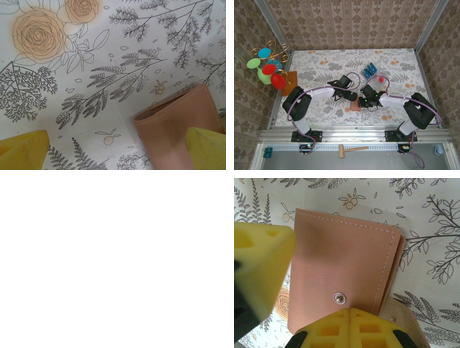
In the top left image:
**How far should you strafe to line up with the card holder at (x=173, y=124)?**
0.046m right to line up with the card holder at (x=173, y=124).

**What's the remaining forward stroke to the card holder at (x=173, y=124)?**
The card holder at (x=173, y=124) is 0.018m ahead.

